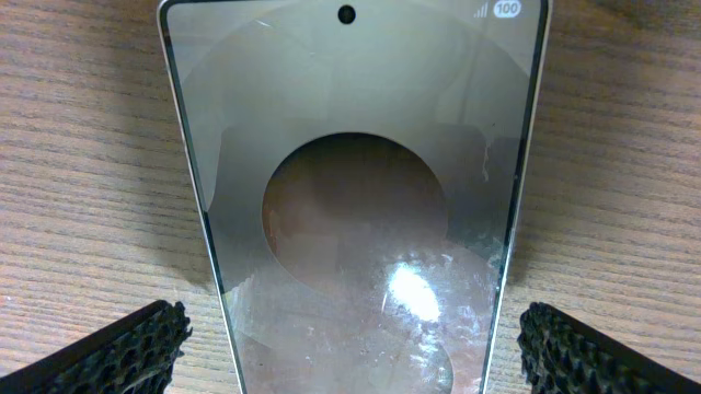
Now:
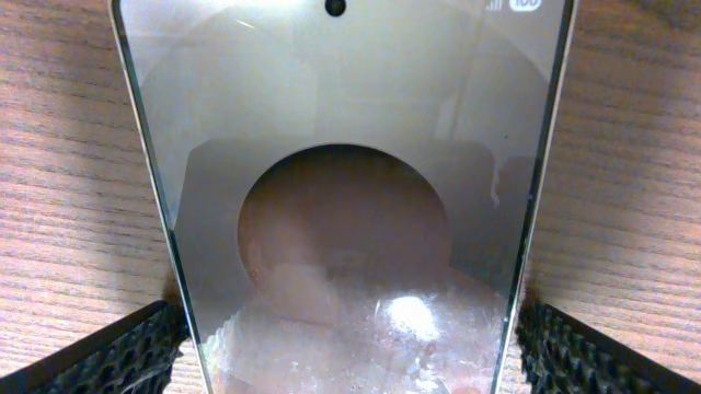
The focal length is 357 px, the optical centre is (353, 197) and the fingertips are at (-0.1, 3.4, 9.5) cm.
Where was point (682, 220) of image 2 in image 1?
[657, 199]
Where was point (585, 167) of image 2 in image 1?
[567, 152]
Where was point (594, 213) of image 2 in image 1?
[577, 194]
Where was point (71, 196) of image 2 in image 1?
[117, 181]
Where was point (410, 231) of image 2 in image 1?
[412, 209]
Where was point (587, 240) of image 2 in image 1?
[571, 218]
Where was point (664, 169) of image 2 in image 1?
[638, 153]
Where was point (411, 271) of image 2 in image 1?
[413, 244]
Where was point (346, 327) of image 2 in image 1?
[356, 295]
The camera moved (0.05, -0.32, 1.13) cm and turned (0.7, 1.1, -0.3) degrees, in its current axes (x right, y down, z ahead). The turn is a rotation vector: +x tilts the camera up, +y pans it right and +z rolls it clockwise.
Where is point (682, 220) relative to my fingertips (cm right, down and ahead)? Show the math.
In image 1: (657, 199)
Lens distortion: small
Corrected for the turn = (657, 199) rotated by (-0.7, -1.1, 0.3) degrees = (645, 205)
Parallax in x = 645 - 682 = -37 px
Pixels from centre = 645 - 353 = 292 px
Depth = (focal length * move right - pixels from centre * move ahead) / parallax = (357 * 0.05 - 292 * 1.13) / (-37) = (17.85 - 329.96) / (-37) = -312.11 / (-37) = 8.4 cm
Right of the camera = (x - centre x) * depth / focal length = (682 - 353) * 8.4 / 357 = 7.7 cm
Down from the camera = (y - centre y) * depth / focal length = (220 - 197) * 8.4 / 357 = 0.5 cm
From the fingertips = (right, down, depth) - fingertips = (7.7, 0.5, 8.4) - (-0.1, 3.4, 9.5) = (7.8, -2.9, -1.1) cm
Between the fingers? no
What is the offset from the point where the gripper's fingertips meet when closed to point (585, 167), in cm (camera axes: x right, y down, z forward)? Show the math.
In image 1: (567, 152)
Lens distortion: small
Corrected for the turn = (567, 152) rotated by (-0.7, -1.1, 0.3) degrees = (558, 158)
Parallax in x = 558 - 585 = -27 px
Pixels from centre = 558 - 353 = 205 px
Depth = (focal length * move right - pixels from centre * move ahead) / parallax = (357 * 0.05 - 205 * 1.13) / (-27) = (17.85 - 231.65) / (-27) = -213.8 / (-27) = 7.9 cm
Right of the camera = (x - centre x) * depth / focal length = (585 - 353) * 7.9 / 357 = 5.1 cm
Down from the camera = (y - centre y) * depth / focal length = (167 - 197) * 7.9 / 357 = -0.7 cm
From the fingertips = (right, down, depth) - fingertips = (5.1, -0.7, 7.9) - (-0.1, 3.4, 9.5) = (5.2, -4.1, -1.6) cm
Between the fingers? no
